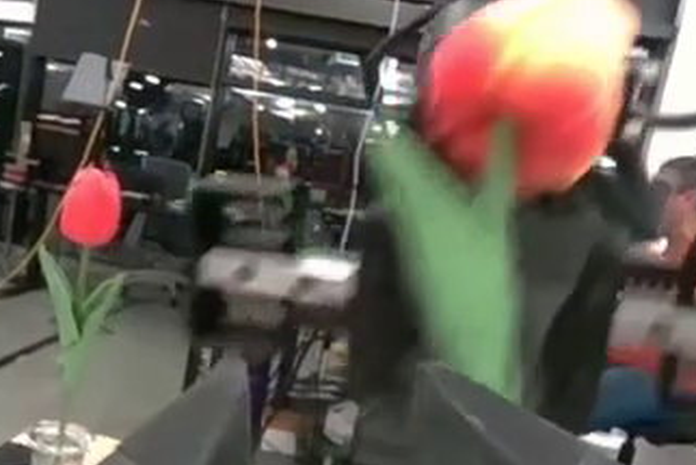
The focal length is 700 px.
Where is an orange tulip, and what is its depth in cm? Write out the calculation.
Position in the image: (528, 63)
Opposite edges: (430, 56), (622, 100)
Size in pixels = sqrt((622 - 430)^2 + (100 - 56)^2) = 197 px
Physical size ≈ 3.8 cm
Depth = focal length * physical size / size in pixels = 700 * 3.8 / 197 = 13.5 cm
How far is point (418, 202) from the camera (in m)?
0.141
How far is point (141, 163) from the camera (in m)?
4.776
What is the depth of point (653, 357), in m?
0.209
